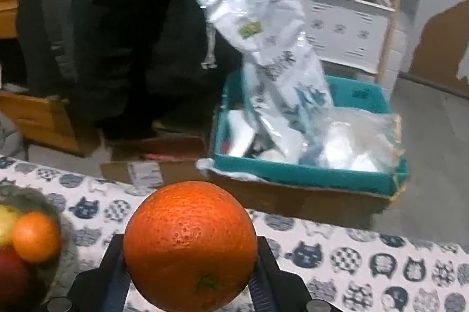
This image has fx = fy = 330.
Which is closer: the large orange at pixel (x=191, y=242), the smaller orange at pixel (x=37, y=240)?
large orange
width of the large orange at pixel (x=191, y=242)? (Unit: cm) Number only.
4.0
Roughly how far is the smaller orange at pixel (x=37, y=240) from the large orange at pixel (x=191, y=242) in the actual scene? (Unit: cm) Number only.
31.5
